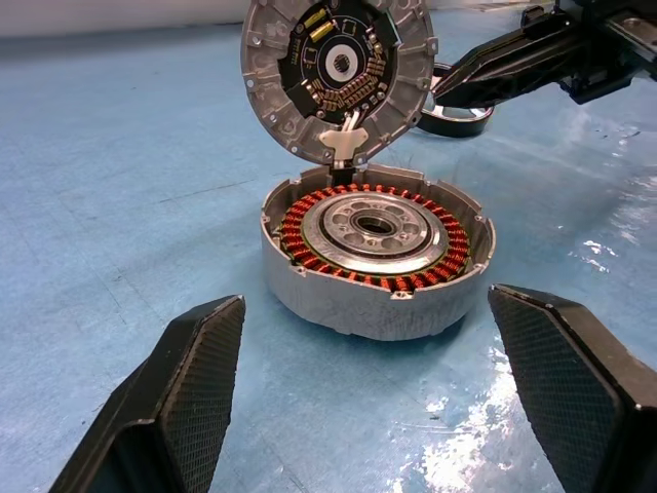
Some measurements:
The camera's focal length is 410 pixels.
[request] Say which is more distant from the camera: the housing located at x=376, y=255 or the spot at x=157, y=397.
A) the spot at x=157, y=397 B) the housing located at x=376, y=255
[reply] B
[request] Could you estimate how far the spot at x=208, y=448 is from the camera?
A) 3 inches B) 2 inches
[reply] A
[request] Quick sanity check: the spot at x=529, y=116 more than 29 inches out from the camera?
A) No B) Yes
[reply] A
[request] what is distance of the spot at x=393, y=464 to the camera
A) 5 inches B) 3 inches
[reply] A
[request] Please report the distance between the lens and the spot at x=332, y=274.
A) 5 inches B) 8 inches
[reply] A
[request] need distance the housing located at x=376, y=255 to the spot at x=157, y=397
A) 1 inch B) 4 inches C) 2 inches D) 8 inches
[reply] B
